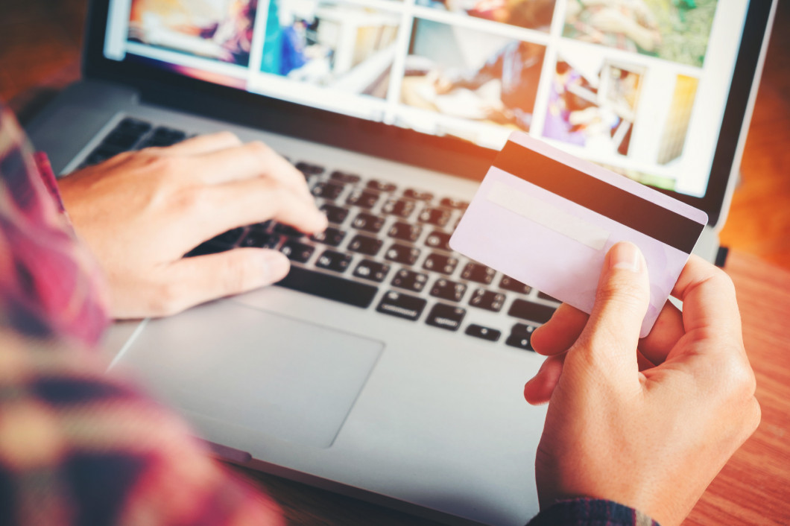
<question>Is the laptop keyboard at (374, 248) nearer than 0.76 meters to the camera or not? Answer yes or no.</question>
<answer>Yes</answer>
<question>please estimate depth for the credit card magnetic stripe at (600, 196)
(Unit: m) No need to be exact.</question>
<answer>0.28 meters</answer>
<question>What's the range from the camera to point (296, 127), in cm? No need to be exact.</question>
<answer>42 centimeters</answer>
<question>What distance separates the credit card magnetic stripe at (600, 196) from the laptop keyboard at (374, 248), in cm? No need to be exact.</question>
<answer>12 centimeters</answer>
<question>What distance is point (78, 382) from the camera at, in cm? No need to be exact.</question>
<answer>16 centimeters</answer>
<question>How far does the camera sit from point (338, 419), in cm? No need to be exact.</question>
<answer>30 centimeters</answer>
